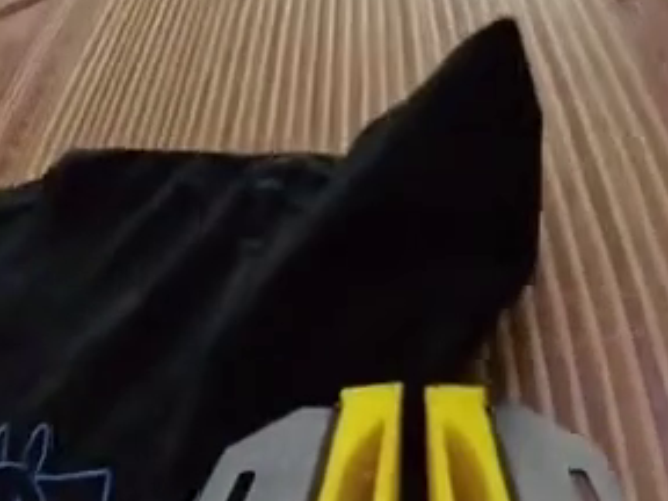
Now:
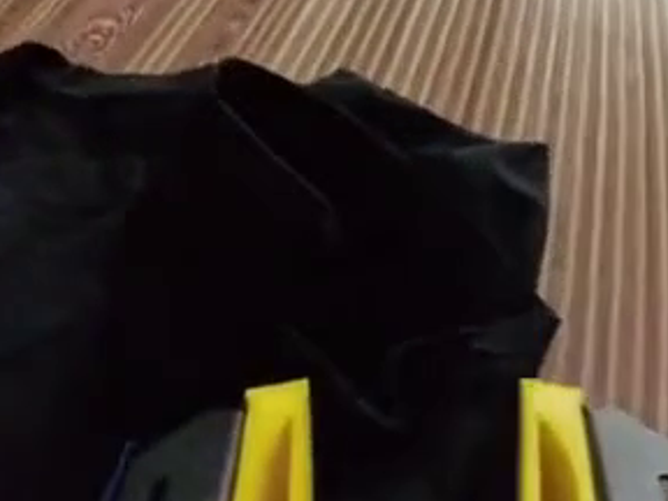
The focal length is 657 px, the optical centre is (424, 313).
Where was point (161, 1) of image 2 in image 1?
out of view
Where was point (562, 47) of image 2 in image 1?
[240, 47]
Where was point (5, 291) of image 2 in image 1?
out of view
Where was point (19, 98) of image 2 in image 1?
out of view
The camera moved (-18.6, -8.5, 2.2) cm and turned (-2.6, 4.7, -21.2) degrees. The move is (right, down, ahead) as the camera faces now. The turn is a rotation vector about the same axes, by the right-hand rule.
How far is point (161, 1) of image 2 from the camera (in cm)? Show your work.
Match in image 1: out of view, so can't triangulate
Depth: about 46.1 cm
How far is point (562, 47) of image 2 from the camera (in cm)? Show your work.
Match in image 1: (240, 47)
Lens distortion: too large to triangulate
Depth: about 42.7 cm
